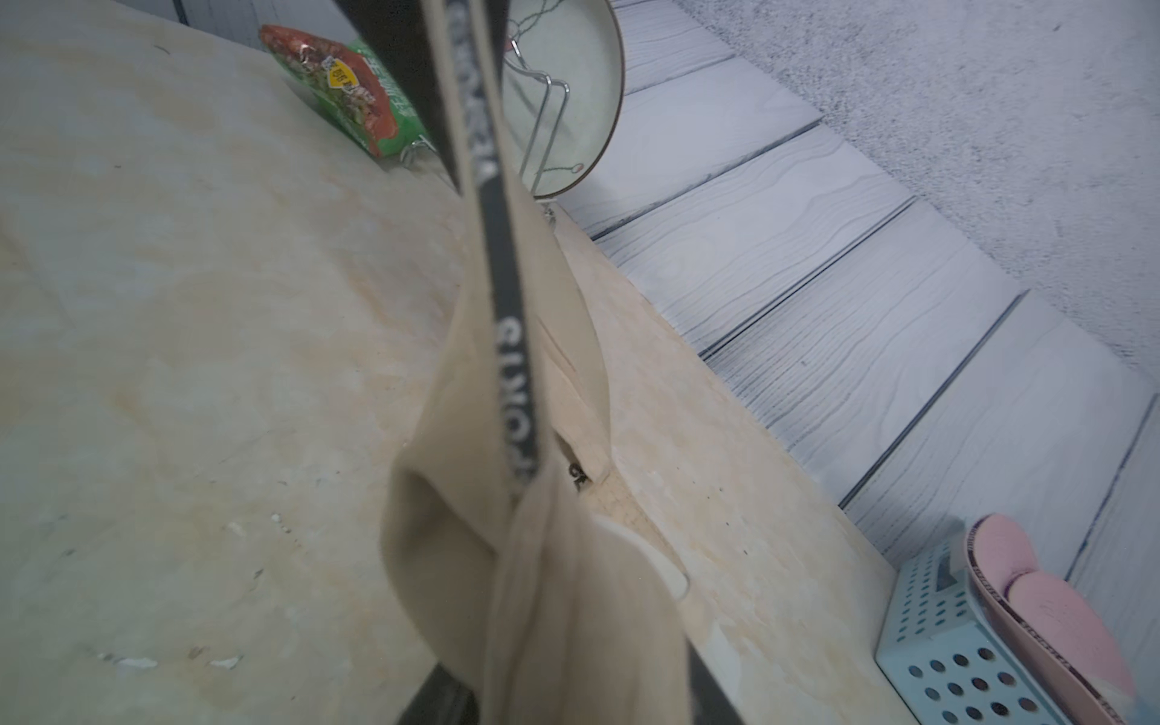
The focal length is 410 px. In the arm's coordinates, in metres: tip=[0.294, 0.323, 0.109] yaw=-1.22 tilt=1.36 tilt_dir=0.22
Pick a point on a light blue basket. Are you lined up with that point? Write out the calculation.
Light blue basket: pixel (956, 675)
Going straight down, the gripper lands at: (444, 715)
Offset right in the image ≈ 0.340 m
Offset up in the image ≈ 0.052 m
Image right, in the arm's axes = (cos(yaw), sin(yaw)) = (cos(-1.22), sin(-1.22)) = (0.344, -0.939)
Image up, in the arm's axes = (-sin(yaw), cos(yaw)) = (0.939, 0.344)
Move = offset right · image right + offset up · image up = 0.340 · (0.344, -0.939) + 0.052 · (0.939, 0.344) = (0.166, -0.301) m
Goal = tip + move = (0.294, 0.323) + (0.166, -0.301) = (0.460, 0.022) m
Distance to move = √(0.166² + (-0.301)²) = 0.344 m
Lined up (within 0.02 m)? 0.344 ≥ 0.02, so no
